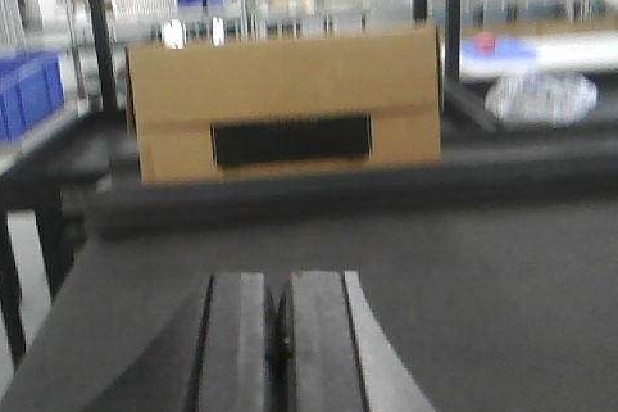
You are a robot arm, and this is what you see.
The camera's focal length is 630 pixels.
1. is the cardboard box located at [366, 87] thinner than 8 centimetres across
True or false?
false
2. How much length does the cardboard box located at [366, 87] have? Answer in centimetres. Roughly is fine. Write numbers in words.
forty-five centimetres
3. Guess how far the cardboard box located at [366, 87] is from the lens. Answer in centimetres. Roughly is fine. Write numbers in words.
ninety-three centimetres
